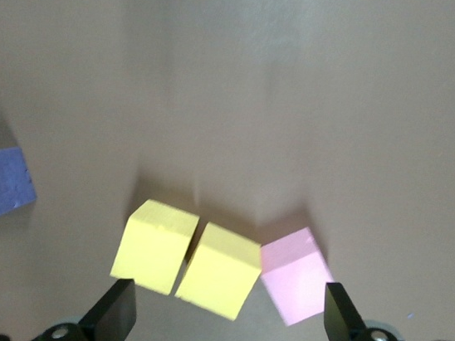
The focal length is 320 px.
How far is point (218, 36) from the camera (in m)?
0.32
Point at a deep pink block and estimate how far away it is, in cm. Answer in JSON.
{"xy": [295, 275], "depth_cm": 30.3}
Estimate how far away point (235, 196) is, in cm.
34.9
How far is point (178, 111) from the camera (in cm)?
32.9
